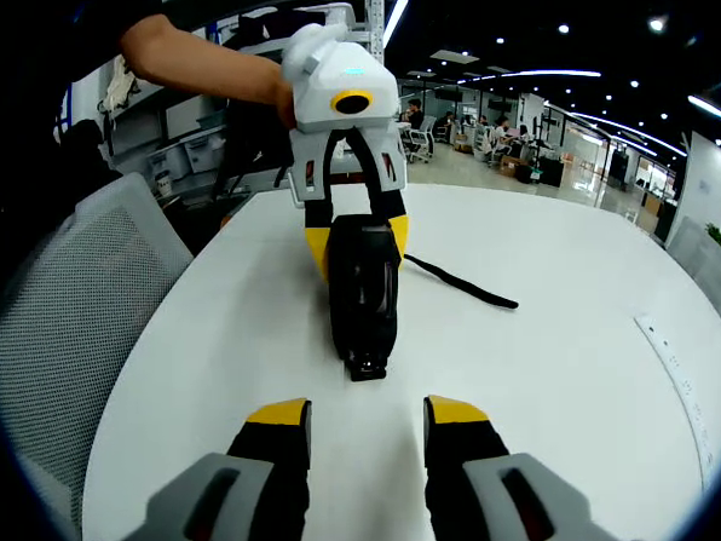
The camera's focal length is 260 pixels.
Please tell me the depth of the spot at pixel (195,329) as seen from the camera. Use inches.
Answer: 7.8 in
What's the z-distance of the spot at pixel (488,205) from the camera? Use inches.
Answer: 17.2 in
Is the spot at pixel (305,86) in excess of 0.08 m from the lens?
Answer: Yes
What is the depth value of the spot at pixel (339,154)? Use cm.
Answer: 102.0 cm
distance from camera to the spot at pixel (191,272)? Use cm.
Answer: 27.5 cm
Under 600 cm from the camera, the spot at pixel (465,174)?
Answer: Yes
